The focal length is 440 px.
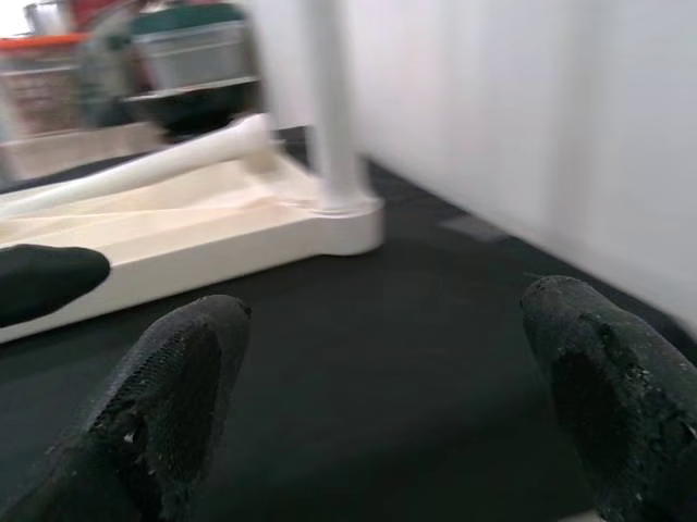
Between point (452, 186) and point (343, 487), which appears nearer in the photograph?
point (343, 487)

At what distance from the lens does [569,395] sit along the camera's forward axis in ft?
0.26

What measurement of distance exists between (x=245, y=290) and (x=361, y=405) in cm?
16.6

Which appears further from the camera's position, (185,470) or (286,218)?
(286,218)

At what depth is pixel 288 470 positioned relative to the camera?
0.714ft

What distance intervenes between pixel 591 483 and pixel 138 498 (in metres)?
0.07

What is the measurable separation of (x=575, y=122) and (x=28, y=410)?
436mm

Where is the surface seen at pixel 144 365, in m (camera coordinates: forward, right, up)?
(0.067, -0.031, -0.016)

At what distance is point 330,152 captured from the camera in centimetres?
36.2

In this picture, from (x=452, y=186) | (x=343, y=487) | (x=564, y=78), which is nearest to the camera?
(x=343, y=487)

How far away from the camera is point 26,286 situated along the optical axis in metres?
0.17

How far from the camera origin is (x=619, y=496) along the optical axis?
6.8 cm

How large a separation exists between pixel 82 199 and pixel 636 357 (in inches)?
24.83

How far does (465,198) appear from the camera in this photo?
49.9 centimetres

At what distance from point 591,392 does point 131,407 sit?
0.07 meters

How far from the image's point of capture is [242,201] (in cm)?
57.5

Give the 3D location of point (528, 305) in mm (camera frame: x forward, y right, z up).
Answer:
(97, 40, -10)

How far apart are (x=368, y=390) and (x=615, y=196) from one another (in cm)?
23.7

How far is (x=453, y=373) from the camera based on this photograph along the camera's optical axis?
25.7 cm

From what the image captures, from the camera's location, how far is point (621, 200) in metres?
0.33

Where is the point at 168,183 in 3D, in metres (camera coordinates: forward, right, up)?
(0.592, -0.238, 0.101)

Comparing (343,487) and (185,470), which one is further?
(343,487)

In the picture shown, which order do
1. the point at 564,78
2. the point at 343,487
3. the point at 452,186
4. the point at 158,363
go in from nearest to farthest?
the point at 158,363
the point at 343,487
the point at 564,78
the point at 452,186
